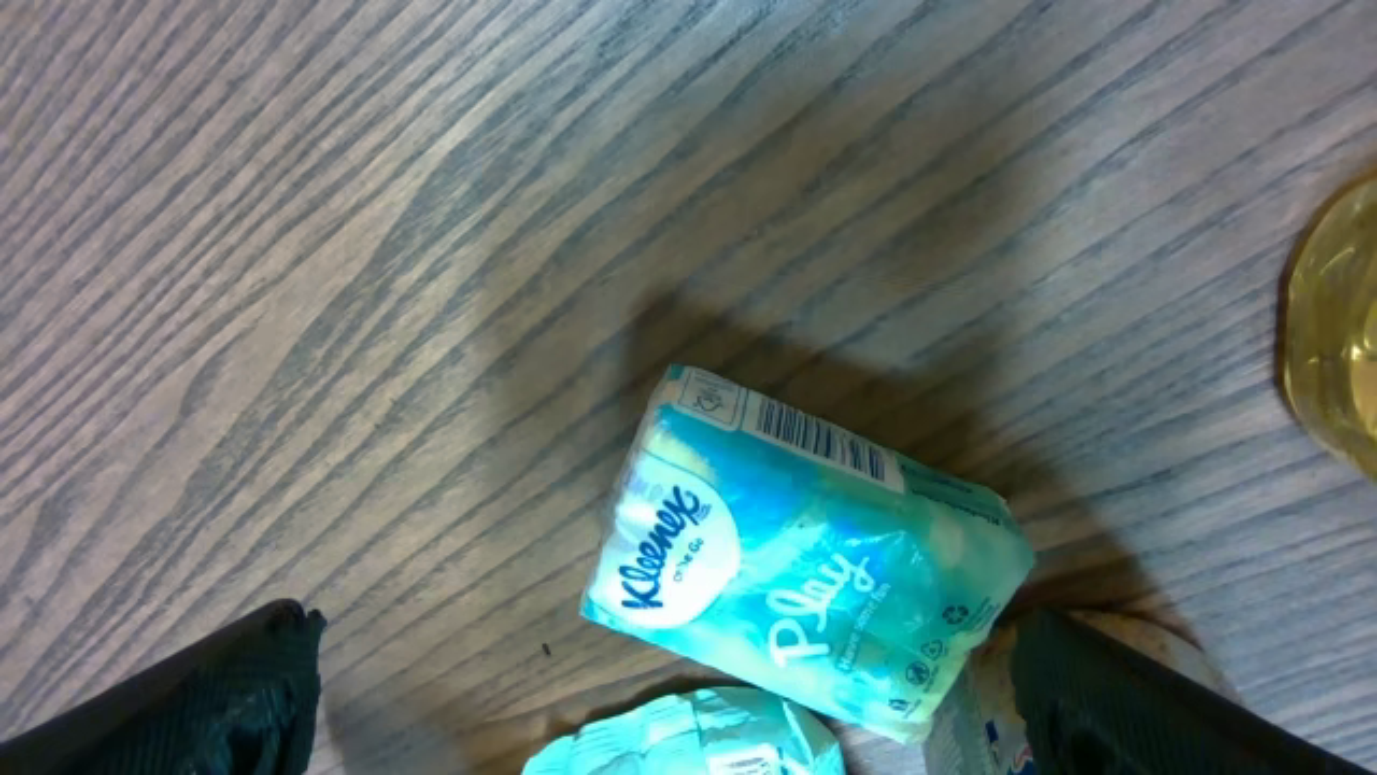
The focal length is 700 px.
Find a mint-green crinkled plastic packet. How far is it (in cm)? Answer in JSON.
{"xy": [810, 562], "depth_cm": 12.7}
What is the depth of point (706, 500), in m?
0.13
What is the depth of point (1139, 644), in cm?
14.4
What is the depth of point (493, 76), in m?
0.13
